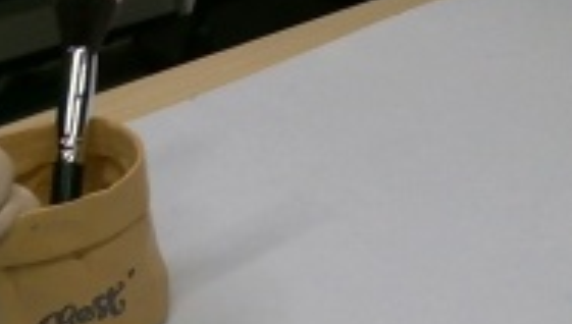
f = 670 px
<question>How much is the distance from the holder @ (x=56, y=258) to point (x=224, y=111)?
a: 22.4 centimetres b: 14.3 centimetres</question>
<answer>a</answer>
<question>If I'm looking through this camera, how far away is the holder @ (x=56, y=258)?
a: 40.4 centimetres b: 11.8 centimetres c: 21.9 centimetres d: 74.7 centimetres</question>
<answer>c</answer>
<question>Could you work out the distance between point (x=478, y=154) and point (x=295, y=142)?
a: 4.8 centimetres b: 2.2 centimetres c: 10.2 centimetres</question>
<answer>c</answer>
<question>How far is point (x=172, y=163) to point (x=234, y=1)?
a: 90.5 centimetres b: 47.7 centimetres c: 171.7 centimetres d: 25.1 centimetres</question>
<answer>a</answer>
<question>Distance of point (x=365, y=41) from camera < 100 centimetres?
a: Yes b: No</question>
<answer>a</answer>
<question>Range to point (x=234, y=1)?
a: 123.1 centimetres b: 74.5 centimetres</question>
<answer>a</answer>
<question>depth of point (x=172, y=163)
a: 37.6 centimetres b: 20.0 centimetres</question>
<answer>a</answer>
